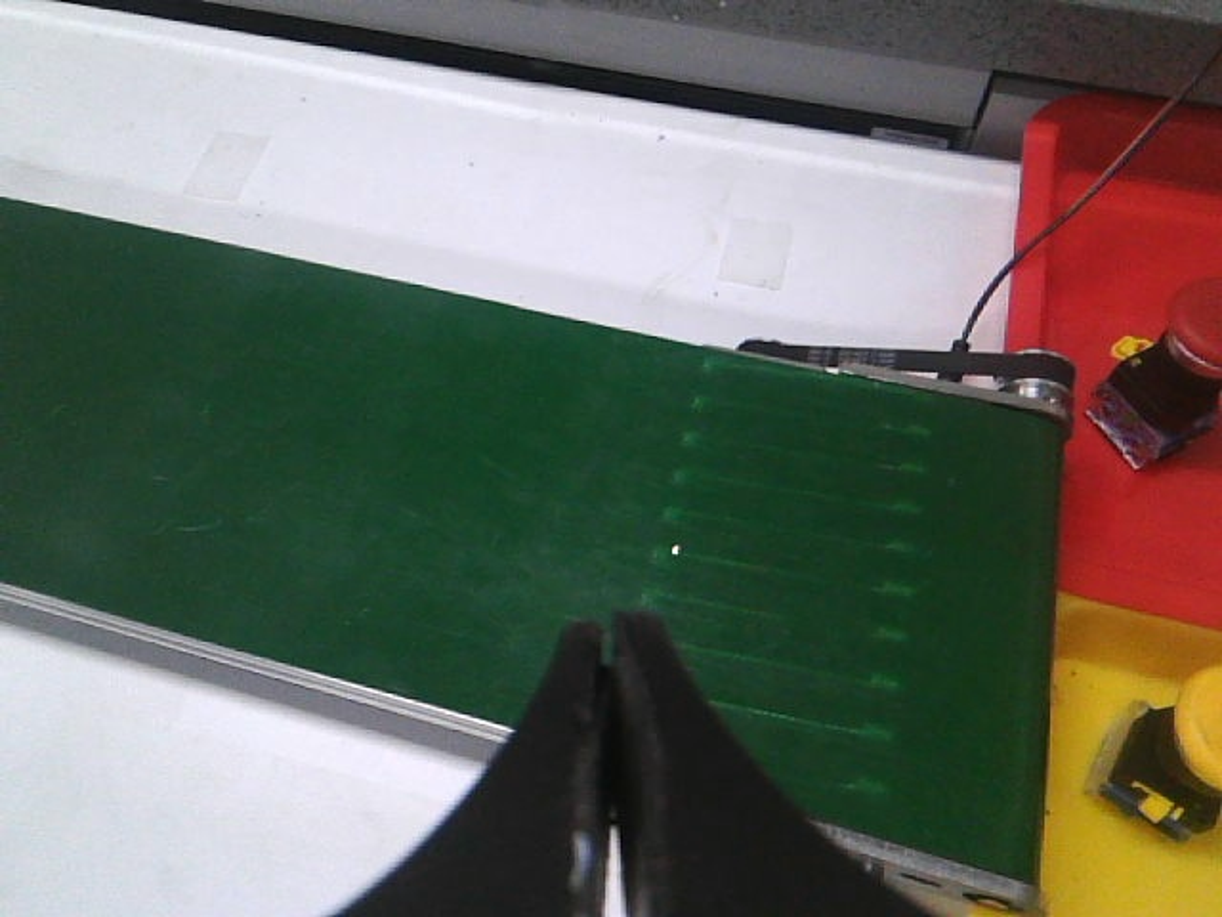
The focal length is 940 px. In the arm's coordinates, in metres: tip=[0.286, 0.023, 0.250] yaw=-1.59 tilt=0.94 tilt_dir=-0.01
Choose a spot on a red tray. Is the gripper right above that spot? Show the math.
Red tray: at (1138, 530)
Where the gripper would land: (643, 889)
Offset right in the picture ≈ 0.199 m
Offset up in the picture ≈ 0.132 m
Picture right, in the arm's axes = (cos(yaw), sin(yaw)) = (cos(-1.59), sin(-1.59)) = (-0.019, -1.000)
Picture up, in the arm's axes = (-sin(yaw), cos(yaw)) = (1.000, -0.019)
Move = offset right × picture right + offset up × picture up = 0.199 × (-0.019, -1.000) + 0.132 × (1.000, -0.019) = (0.128, -0.202) m
Target = tip + move = (0.286, 0.023) + (0.128, -0.202) = (0.414, -0.179) m
Length of the move = √(0.128² + (-0.202)²) = 0.239 m
Lined up (within 0.02 m)? 0.239 ≥ 0.02, so no
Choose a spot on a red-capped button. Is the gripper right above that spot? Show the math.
Red-capped button: at (1194, 323)
Where the gripper would land: (643, 889)
Offset right in the picture ≈ 0.199 m
Offset up in the picture ≈ 0.174 m
Picture right, in the arm's axes = (cos(yaw), sin(yaw)) = (cos(-1.59), sin(-1.59)) = (-0.019, -1.000)
Picture up, in the arm's axes = (-sin(yaw), cos(yaw)) = (1.000, -0.019)
Move = offset right × picture right + offset up × picture up = 0.199 × (-0.019, -1.000) + 0.174 × (1.000, -0.019) = (0.170, -0.202) m
Target = tip + move = (0.286, 0.023) + (0.170, -0.202) = (0.456, -0.179) m
Length of the move = √(0.170² + (-0.202)²) = 0.264 m
Lined up (within 0.02 m)? 0.264 ≥ 0.02, so no
